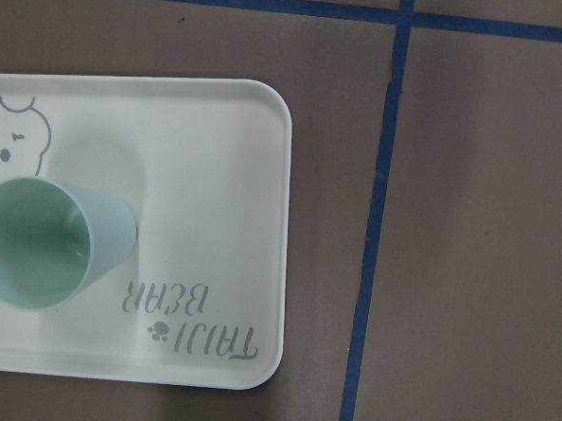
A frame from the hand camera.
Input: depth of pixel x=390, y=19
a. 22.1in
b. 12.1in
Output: b
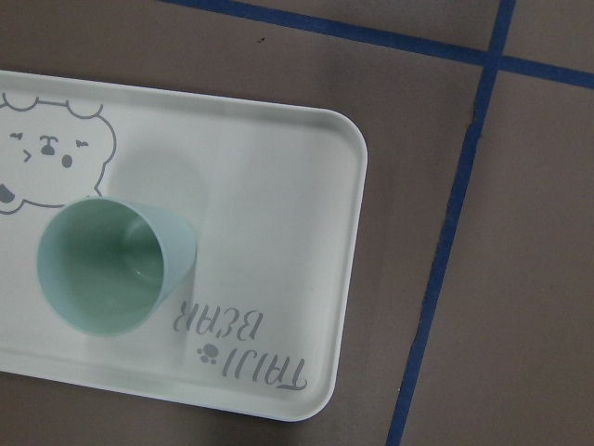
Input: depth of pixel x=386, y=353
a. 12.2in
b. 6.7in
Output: a
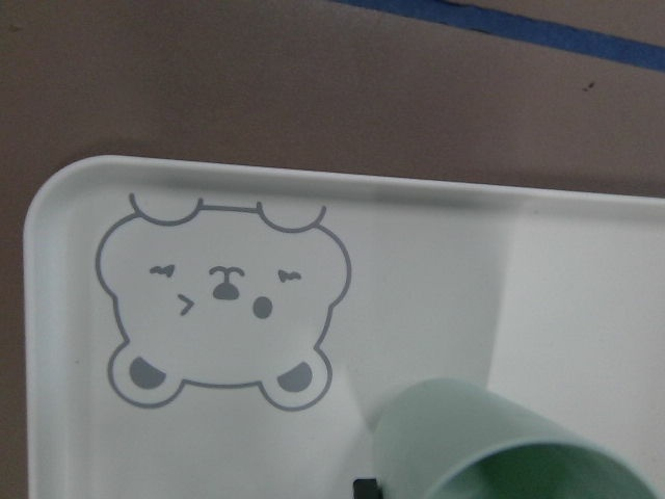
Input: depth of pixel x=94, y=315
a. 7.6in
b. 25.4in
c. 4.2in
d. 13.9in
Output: a
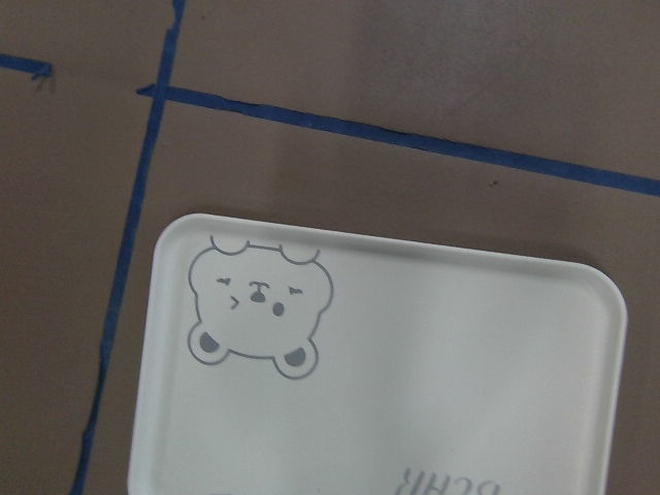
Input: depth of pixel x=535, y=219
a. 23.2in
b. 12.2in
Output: b
